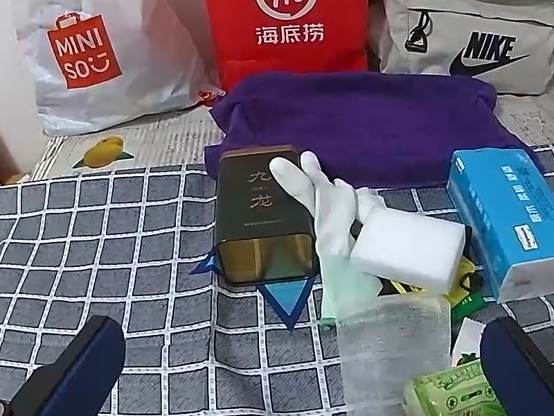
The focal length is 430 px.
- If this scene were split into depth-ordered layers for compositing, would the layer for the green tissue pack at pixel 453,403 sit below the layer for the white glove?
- No.
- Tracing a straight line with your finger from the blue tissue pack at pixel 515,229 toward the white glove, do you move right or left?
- Left.
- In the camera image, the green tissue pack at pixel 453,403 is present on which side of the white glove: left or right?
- Right.
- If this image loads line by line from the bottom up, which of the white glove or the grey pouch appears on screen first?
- The white glove.
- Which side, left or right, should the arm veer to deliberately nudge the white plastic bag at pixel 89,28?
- Left.
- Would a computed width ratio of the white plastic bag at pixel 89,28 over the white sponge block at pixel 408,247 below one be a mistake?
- Yes.
